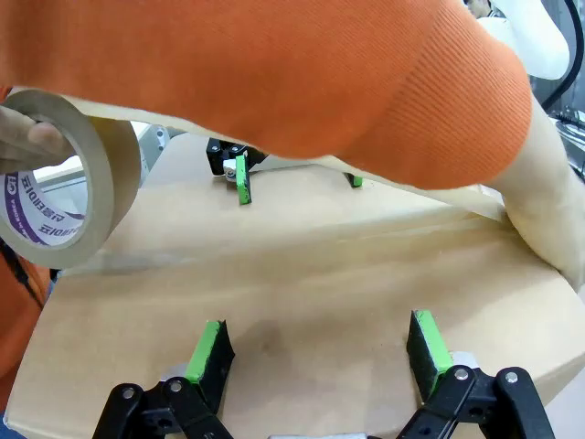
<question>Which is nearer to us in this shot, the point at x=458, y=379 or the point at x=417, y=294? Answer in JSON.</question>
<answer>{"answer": "point at x=458, y=379"}</answer>
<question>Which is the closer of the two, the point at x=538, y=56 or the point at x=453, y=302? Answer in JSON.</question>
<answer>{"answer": "point at x=453, y=302"}</answer>
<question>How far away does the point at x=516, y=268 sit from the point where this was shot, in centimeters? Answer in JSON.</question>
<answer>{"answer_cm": 18.2}</answer>
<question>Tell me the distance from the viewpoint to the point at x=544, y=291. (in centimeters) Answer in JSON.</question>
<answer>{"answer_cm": 16.3}</answer>
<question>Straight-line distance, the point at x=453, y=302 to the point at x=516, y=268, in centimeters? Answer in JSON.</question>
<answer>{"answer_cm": 6.0}</answer>
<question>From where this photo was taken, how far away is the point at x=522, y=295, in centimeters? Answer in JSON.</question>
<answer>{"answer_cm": 16.4}</answer>
